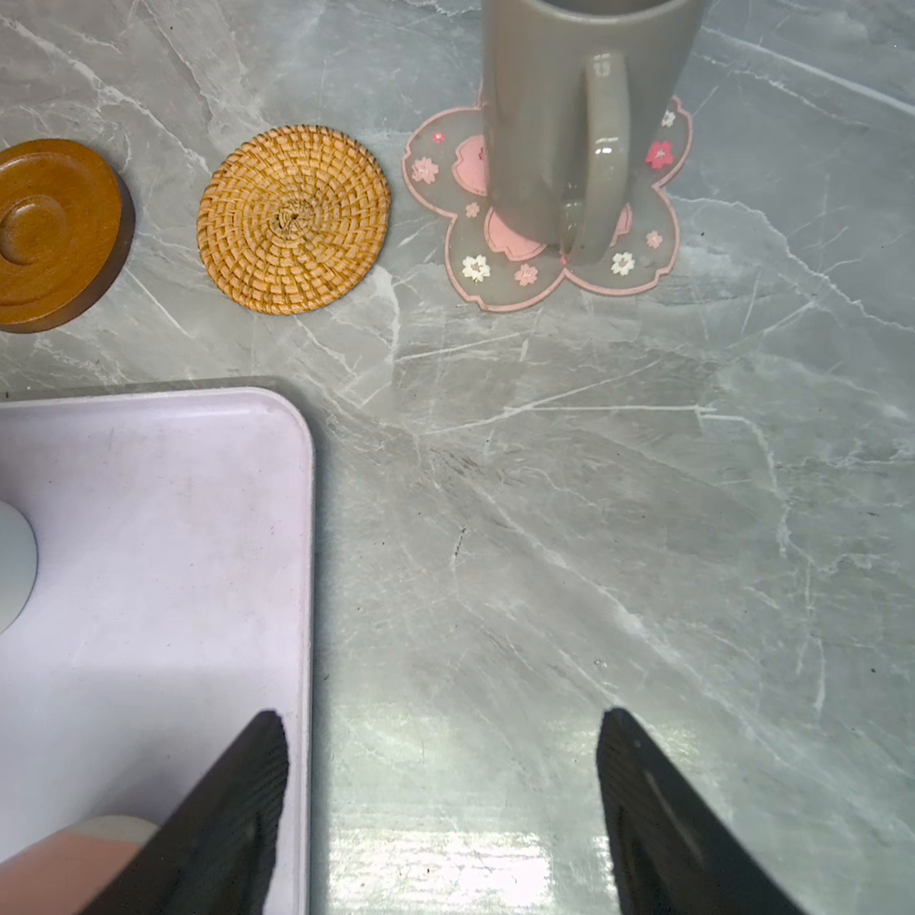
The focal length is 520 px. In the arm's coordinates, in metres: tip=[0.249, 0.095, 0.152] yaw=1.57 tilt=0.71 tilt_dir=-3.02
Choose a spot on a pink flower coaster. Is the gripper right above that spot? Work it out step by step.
Pink flower coaster: pixel (506, 271)
Where the gripper would land: (470, 638)
Gap right in the image ≈ 0.023 m
Gap up in the image ≈ 0.169 m
Image right, in the arm's axes = (cos(yaw), sin(yaw)) = (cos(1.57), sin(1.57)) = (0.001, 1.000)
Image up, in the arm's axes = (-sin(yaw), cos(yaw)) = (-1.000, 0.001)
Move = gap right × image right + gap up × image up = 0.023 × (0.001, 1.000) + 0.169 × (-1.000, 0.001) = (-0.169, 0.023) m
Target = tip + move = (0.249, 0.095) + (-0.169, 0.023) = (0.080, 0.118) m
Distance to move = √((-0.169)² + 0.023²) = 0.171 m
Lined up (within 0.02 m)? 0.171 ≥ 0.02, so no
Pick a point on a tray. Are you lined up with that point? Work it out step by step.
Tray: pixel (79, 719)
Where the gripper would land: (470, 638)
Gap right in the image ≈ -0.180 m
Gap up in the image ≈ -0.032 m
Image right, in the arm's axes = (cos(yaw), sin(yaw)) = (cos(1.57), sin(1.57)) = (0.001, 1.000)
Image up, in the arm's axes = (-sin(yaw), cos(yaw)) = (-1.000, 0.001)
Move = gap right × image right + gap up × image up = -0.180 × (0.001, 1.000) + (-0.032) × (-1.000, 0.001) = (0.032, -0.180) m
Target = tip + move = (0.249, 0.095) + (0.032, -0.180) = (0.281, -0.085) m
Distance to move = √(0.032² + (-0.180)²) = 0.183 m
Lined up (within 0.02 m)? 0.183 ≥ 0.02, so no
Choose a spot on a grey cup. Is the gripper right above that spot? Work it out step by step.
Grey cup: pixel (582, 62)
Where the gripper would land: (470, 638)
Gap right in the image ≈ 0.045 m
Gap up in the image ≈ 0.179 m
Image right, in the arm's axes = (cos(yaw), sin(yaw)) = (cos(1.57), sin(1.57)) = (0.001, 1.000)
Image up, in the arm's axes = (-sin(yaw), cos(yaw)) = (-1.000, 0.001)
Move = gap right × image right + gap up × image up = 0.045 × (0.001, 1.000) + 0.179 × (-1.000, 0.001) = (-0.179, 0.045) m
Target = tip + move = (0.249, 0.095) + (-0.179, 0.045) = (0.070, 0.140) m
Distance to move = √((-0.179)² + 0.045²) = 0.185 m
Lined up (within 0.02 m)? 0.185 ≥ 0.02, so no
